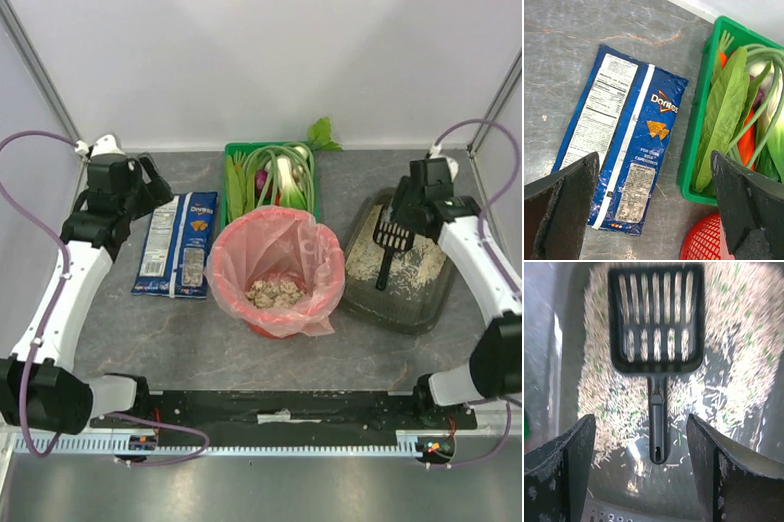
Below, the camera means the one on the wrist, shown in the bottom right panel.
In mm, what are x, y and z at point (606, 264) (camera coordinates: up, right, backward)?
(138, -52, -267)

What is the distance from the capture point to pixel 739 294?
268 mm

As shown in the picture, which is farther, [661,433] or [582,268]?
[661,433]

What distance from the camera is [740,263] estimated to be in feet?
0.837

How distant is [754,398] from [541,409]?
0.266 metres

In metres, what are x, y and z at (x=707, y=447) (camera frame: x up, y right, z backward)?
(-0.024, 0.023, -0.107)

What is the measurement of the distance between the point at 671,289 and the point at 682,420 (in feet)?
0.494

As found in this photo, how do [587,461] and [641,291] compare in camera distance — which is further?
[641,291]

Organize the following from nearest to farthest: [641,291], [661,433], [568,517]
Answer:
[568,517] → [641,291] → [661,433]

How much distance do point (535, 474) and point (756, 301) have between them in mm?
272

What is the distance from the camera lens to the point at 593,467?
0.328 meters

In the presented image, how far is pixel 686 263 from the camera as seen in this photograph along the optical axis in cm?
26.2

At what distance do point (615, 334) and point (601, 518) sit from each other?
199mm

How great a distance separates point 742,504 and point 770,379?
0.812 ft

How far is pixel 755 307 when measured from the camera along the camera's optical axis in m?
0.270

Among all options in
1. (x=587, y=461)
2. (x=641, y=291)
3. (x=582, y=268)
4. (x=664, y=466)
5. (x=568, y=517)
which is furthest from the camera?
(x=664, y=466)

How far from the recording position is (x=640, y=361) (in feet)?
0.933

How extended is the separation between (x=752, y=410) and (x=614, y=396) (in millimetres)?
164

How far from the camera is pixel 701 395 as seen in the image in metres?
0.298

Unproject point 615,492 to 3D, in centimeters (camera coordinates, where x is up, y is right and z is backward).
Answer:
(-13.3, -5.1, -33.1)

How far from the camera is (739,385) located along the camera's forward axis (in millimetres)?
293

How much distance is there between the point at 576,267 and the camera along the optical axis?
0.249m

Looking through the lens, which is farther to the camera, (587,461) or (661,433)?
(661,433)
